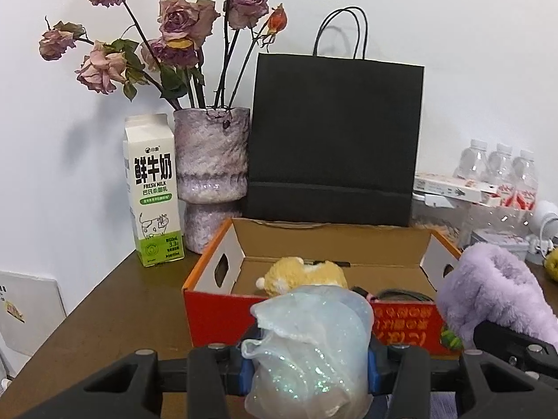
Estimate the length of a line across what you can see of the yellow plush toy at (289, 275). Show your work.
Physical span ≈ 10.9 cm
Edge pixels: (257, 279), (342, 269)
Apparent span = √((342 − 257)² + (279 − 269)²) = 86 px
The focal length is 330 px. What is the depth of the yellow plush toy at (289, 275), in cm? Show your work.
Distance from the camera = focal length × physical span ÷ apparent span = 330 × 10.9 ÷ 86 = 41.8 cm
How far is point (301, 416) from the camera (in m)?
0.10
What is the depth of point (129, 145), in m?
0.41
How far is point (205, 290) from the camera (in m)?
0.35
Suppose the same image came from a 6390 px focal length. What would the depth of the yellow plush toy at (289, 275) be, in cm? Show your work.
Distance from the camera = focal length × physical span ÷ apparent span = 6390 × 10.9 ÷ 86 = 809.9 cm
